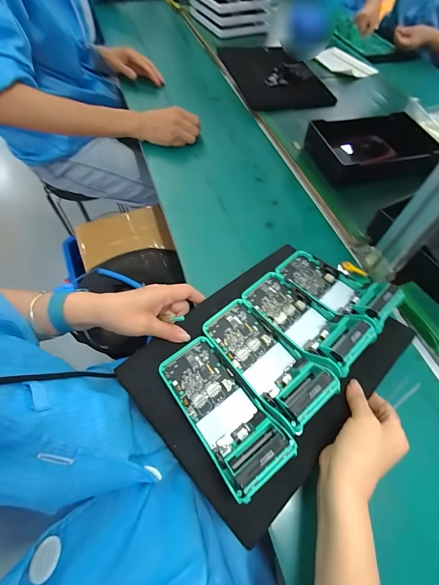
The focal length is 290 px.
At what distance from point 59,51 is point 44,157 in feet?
0.85

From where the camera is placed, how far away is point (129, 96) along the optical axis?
0.79 m

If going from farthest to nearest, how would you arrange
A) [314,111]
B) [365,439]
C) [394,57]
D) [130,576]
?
[394,57] → [314,111] → [365,439] → [130,576]

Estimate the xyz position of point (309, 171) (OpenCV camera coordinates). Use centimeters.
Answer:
(21.2, -28.6, 65.8)

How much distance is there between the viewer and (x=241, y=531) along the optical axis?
31.3cm

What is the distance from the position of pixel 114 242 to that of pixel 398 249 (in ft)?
1.98

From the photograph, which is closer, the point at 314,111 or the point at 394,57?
the point at 314,111

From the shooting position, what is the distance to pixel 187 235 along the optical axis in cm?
57.1

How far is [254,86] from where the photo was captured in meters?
0.79

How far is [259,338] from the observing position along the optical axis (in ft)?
1.28

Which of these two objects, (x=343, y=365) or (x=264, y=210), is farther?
(x=264, y=210)

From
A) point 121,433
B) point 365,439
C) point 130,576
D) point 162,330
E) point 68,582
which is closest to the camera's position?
point 68,582

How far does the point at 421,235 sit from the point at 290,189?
285 millimetres

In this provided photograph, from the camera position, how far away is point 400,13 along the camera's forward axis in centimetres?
96.1

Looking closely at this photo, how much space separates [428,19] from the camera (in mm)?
960

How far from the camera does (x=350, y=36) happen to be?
0.97 meters

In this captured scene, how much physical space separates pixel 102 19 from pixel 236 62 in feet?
1.79

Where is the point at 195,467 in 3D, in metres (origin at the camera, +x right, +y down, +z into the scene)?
(-0.027, 0.202, 0.341)

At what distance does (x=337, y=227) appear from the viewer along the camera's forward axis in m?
0.54

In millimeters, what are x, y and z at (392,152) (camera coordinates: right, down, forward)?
(427, -346, 676)

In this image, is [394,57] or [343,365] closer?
[343,365]

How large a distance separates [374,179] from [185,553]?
69.7 cm

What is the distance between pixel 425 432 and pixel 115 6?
158.0 cm
